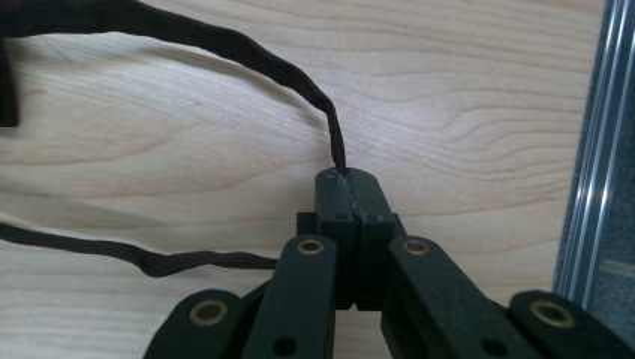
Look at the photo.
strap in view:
Yes
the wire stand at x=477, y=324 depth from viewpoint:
Can't see any wire stand
